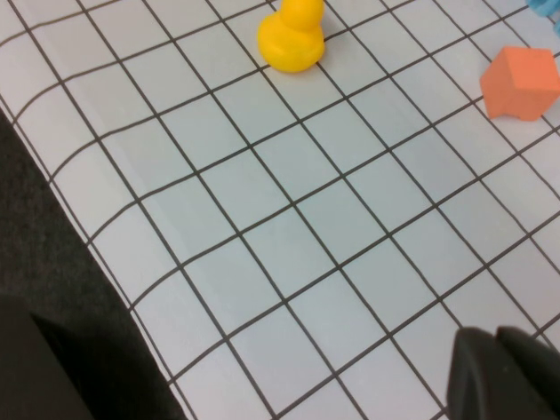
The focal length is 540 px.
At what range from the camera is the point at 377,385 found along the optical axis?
0.959 feet

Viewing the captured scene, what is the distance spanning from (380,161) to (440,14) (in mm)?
147

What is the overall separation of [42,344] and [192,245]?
93.8 cm

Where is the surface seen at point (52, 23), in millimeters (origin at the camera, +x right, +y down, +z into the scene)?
(-152, -124, 360)

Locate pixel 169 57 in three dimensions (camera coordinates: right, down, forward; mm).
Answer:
(-75, -103, 364)

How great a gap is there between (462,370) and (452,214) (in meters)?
0.252

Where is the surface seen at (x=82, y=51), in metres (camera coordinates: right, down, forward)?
(-0.130, -0.104, 0.355)

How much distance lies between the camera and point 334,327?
0.989 feet

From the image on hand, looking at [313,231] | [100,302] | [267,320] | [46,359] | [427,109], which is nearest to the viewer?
[267,320]

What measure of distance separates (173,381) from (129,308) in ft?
0.157

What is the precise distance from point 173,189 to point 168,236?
3.1 cm

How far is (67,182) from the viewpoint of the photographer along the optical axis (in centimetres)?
32.1

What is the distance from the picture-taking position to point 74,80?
13.60 inches

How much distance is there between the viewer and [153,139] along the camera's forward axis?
1.105ft

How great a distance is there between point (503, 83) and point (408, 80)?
63 millimetres

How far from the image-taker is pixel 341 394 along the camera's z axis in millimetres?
287

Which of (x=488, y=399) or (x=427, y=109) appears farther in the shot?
(x=427, y=109)

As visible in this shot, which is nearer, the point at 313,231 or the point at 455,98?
the point at 313,231

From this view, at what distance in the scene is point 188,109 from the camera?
1.148 feet

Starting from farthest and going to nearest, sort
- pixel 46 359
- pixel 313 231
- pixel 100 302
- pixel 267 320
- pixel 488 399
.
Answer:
pixel 100 302 > pixel 46 359 > pixel 313 231 > pixel 267 320 > pixel 488 399

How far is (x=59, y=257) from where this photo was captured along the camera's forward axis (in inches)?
46.45

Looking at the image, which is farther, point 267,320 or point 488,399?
point 267,320

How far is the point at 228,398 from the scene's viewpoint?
278 mm
